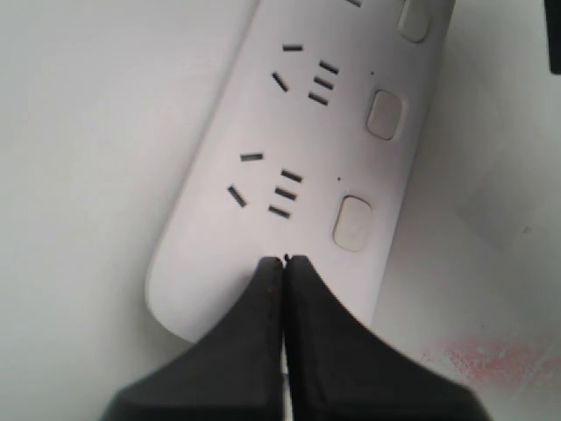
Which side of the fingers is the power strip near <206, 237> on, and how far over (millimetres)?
left 24
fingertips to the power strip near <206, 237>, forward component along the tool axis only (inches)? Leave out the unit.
0.7
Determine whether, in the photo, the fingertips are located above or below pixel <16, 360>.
above
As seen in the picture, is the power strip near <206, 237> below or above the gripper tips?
above
